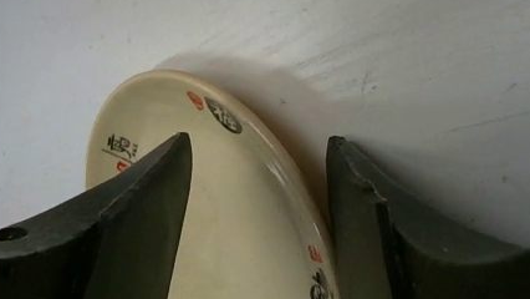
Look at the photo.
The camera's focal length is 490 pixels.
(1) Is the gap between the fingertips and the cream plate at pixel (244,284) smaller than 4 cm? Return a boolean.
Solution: false
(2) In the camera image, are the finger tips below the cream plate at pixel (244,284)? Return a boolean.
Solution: false
